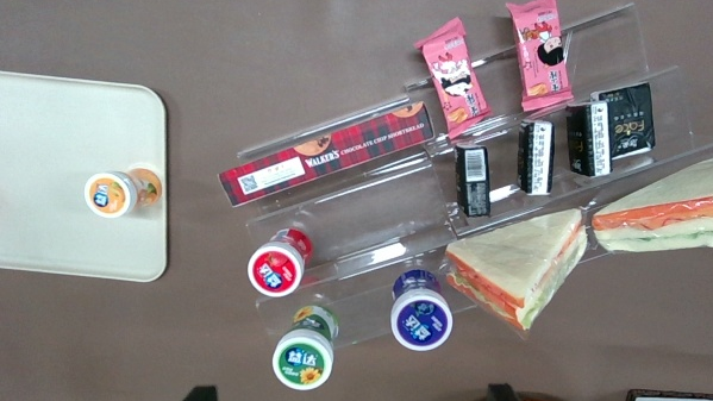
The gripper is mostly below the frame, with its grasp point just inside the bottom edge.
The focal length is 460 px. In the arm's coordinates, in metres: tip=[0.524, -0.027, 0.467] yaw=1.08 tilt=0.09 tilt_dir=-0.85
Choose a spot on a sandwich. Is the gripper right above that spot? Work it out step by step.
Sandwich: at (681, 213)
Where the gripper would land: (391, 197)
Offset right in the image ~ 0.261 m
Offset up in the image ~ 0.009 m (measured parallel to the ground, though from here the point appears below the landing spot)
Image right, in the arm's axes = (cos(yaw), sin(yaw)) = (cos(1.08), sin(1.08)) = (0.471, 0.882)
Image up, in the arm's axes = (-sin(yaw), cos(yaw)) = (-0.882, 0.471)
Move = offset right * image right + offset up * image up = 0.261 * (0.471, 0.882) + 0.009 * (-0.882, 0.471) = (0.115, 0.234) m
New position = tip + move = (0.524, -0.027) + (0.115, 0.234) = (0.639, 0.207) m
Distance to move = sqrt(0.115**2 + 0.234**2) = 0.261 m
Lined up (within 0.02 m)? 0.261 >= 0.02, so no
